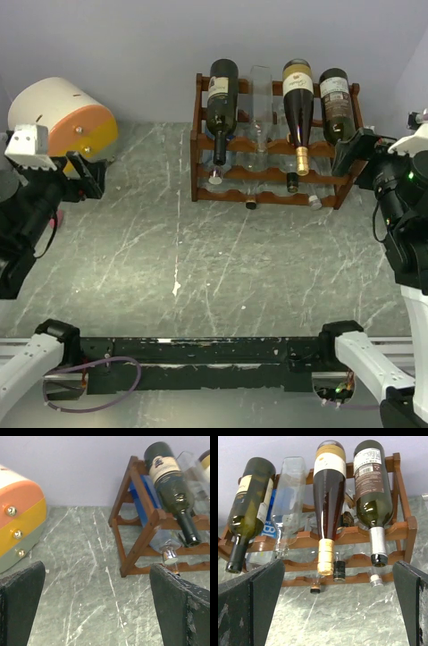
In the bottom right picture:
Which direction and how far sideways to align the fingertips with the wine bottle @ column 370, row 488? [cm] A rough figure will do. 5 right
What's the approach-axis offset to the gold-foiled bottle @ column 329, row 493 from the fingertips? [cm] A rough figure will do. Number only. 24
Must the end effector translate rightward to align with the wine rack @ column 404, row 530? yes
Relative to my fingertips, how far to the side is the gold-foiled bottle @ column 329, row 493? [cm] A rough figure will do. 3 left
